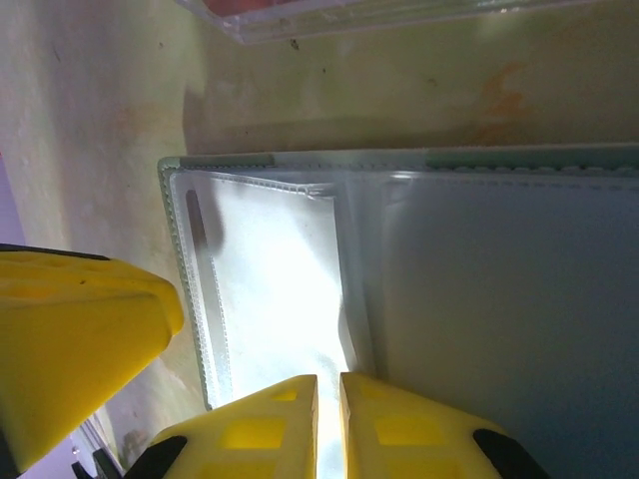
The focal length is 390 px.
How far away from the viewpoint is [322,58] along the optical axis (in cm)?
8.3

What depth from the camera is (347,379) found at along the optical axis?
3.35 inches

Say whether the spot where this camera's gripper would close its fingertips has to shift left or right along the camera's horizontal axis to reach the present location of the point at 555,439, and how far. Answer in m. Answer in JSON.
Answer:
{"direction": "right", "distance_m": 0.037}

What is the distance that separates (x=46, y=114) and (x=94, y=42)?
118 millimetres

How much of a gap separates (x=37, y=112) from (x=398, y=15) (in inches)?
11.68

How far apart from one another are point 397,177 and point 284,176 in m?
0.03

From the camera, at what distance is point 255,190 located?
3.88 inches

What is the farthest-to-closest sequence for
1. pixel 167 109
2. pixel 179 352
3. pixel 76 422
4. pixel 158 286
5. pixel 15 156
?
pixel 15 156 > pixel 179 352 > pixel 167 109 > pixel 158 286 > pixel 76 422

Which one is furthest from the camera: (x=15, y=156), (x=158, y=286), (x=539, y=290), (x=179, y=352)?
(x=15, y=156)

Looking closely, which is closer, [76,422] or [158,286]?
[76,422]

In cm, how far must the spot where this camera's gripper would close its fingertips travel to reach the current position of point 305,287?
2.6

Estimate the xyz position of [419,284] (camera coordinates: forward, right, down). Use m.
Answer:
(0.074, 0.018, 0.009)

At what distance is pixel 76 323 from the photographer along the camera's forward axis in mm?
85

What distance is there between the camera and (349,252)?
84 millimetres

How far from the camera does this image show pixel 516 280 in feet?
0.20

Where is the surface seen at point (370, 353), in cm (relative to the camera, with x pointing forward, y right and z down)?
(8.8, 1.1, 2.6)

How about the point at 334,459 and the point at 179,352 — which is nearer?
the point at 334,459

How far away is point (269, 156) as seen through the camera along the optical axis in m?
0.10

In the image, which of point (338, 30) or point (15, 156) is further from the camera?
point (15, 156)

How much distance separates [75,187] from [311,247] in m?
0.22

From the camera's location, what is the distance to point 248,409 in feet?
0.24

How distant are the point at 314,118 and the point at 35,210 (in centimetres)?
38.7

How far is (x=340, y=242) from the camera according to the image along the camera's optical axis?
85 mm

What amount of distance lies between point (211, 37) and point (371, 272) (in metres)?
0.08

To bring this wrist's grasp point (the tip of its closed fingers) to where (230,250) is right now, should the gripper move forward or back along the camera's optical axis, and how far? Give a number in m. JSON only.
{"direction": "forward", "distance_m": 0.021}

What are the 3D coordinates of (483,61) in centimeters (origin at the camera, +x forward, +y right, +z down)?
(6.1, 2.6, -2.8)

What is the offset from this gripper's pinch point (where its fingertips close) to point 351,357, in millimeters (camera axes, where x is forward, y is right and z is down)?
(0, 5, -8)
